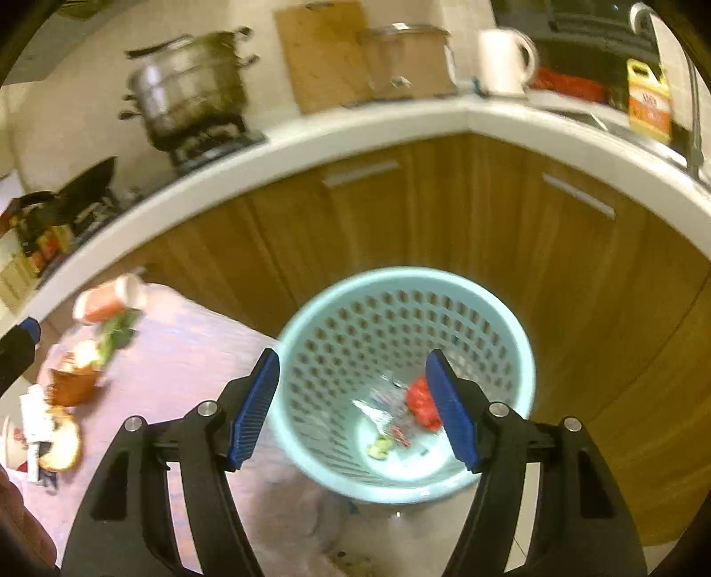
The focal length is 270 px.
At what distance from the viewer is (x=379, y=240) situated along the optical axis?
0.563 meters

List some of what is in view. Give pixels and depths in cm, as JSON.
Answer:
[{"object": "round pale blue plastic basket", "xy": [511, 337], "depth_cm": 24.6}]

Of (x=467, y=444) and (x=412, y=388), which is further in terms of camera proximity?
(x=412, y=388)

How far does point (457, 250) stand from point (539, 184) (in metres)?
0.316

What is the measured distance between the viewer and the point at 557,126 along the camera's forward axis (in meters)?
0.277

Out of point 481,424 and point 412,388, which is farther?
point 412,388

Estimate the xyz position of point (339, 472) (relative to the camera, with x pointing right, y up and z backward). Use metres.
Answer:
(-0.013, -0.157, -0.196)

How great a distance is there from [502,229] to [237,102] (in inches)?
26.19

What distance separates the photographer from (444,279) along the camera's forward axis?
32.2 cm

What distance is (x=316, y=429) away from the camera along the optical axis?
0.975 feet

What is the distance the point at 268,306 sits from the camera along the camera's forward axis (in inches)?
21.95

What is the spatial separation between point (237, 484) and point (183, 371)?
12.6 centimetres

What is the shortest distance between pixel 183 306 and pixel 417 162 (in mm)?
467

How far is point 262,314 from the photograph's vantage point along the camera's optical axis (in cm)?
56.5

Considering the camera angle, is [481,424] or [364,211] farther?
[364,211]

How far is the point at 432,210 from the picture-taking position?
1.849ft

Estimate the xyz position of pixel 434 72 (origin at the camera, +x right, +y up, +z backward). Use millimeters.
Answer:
(214, 584, -540)

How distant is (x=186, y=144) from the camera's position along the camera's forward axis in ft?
1.747
